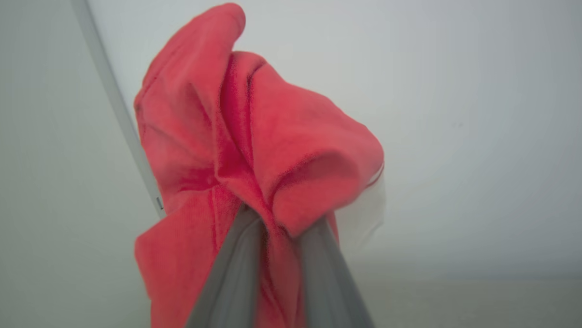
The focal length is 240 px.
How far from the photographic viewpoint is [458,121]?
42.5cm

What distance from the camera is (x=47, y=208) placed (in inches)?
14.89

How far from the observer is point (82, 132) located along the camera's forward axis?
1.335 ft

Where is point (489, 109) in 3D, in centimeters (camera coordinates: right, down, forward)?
(35.2, -9.6, 40.8)

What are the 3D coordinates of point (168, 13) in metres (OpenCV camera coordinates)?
(-0.232, -0.283, 0.431)

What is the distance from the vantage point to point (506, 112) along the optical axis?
40.4cm

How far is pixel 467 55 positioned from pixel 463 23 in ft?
0.168

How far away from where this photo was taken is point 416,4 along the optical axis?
367mm

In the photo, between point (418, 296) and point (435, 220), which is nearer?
point (418, 296)

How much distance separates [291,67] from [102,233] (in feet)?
1.550

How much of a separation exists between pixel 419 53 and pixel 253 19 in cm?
29.6

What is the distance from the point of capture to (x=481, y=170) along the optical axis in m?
0.451

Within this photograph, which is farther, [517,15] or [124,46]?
[124,46]

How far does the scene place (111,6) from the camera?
17.93 inches

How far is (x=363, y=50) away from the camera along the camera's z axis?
1.338 feet

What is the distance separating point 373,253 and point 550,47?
1.685 ft

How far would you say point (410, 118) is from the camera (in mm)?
439

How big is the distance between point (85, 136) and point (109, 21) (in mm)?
248

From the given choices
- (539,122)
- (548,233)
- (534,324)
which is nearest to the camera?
(534,324)

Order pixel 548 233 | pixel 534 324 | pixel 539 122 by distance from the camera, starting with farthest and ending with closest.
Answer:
pixel 548 233 → pixel 539 122 → pixel 534 324

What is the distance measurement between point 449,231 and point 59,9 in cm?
90.5

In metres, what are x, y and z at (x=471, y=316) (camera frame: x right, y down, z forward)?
(0.284, 0.240, 0.363)
